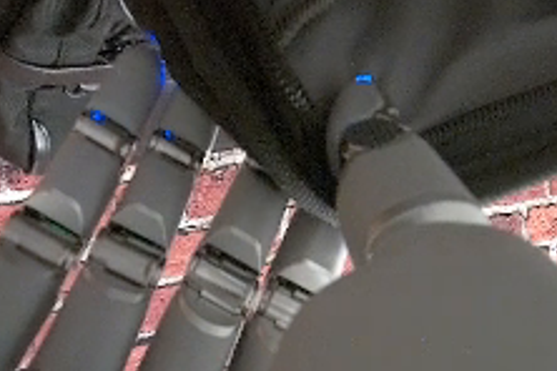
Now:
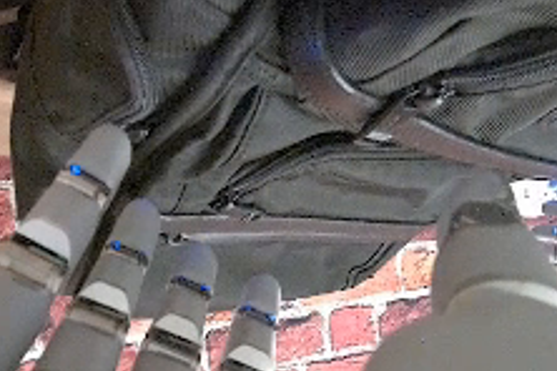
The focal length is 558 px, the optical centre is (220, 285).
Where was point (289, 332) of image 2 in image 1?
hidden
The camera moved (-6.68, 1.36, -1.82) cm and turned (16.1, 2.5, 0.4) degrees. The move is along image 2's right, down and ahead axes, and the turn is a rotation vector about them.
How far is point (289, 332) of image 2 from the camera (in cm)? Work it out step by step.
In image 1: hidden, so can't triangulate
Depth ≈ 83.4 cm
